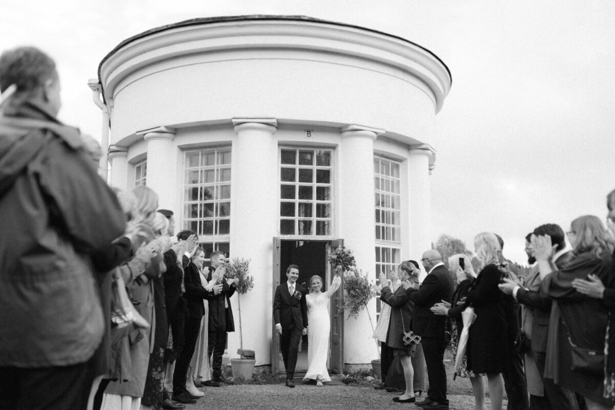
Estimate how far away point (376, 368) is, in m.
10.812
